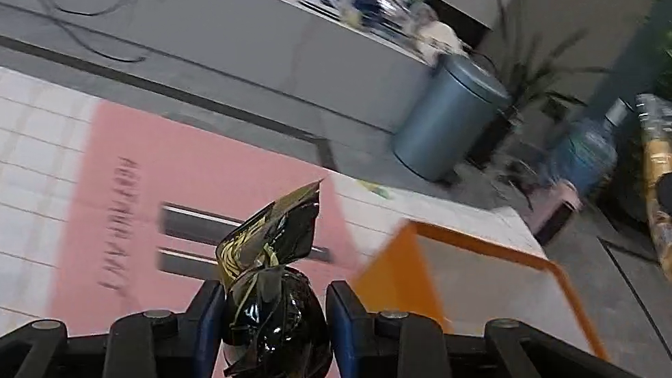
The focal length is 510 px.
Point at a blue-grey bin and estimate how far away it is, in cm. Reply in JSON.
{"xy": [463, 96], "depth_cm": 152.5}
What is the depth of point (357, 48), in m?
1.595
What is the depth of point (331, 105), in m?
1.726
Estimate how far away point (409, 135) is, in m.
1.688
